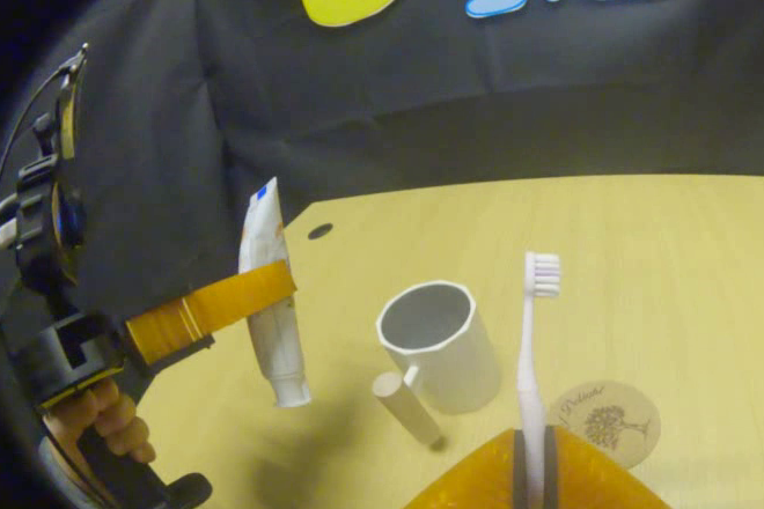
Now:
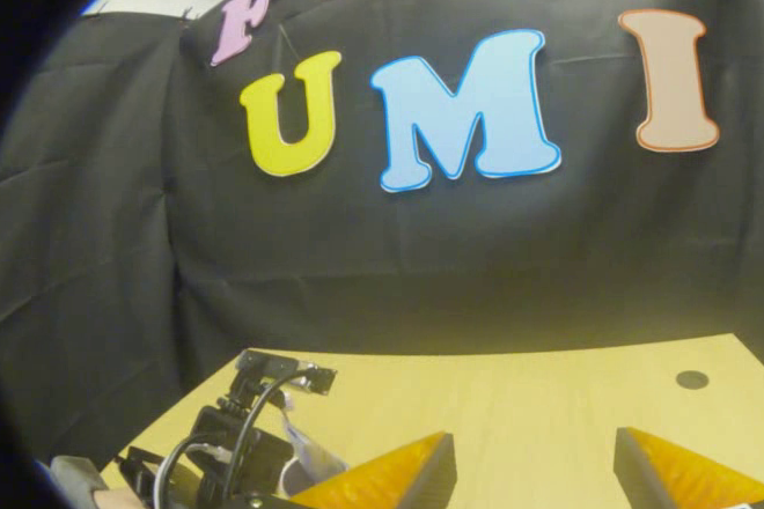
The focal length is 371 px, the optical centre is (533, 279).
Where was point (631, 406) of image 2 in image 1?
[757, 232]
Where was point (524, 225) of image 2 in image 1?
[634, 47]
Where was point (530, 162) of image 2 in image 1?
out of view
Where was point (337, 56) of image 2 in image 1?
out of view
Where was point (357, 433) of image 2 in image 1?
[460, 256]
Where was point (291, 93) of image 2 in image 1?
out of view
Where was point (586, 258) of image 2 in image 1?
[698, 86]
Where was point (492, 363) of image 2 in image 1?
[601, 186]
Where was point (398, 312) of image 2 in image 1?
[488, 142]
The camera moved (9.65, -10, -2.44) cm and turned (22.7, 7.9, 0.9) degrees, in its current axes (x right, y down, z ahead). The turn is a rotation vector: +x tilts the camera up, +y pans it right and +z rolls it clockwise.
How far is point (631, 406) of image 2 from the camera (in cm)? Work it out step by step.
Match in image 1: (757, 232)
Lens distortion: too large to triangulate
Estimated depth ~ 47.0 cm
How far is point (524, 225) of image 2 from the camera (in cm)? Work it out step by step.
Match in image 1: (634, 47)
Lens distortion: too large to triangulate
Estimated depth ~ 64.1 cm
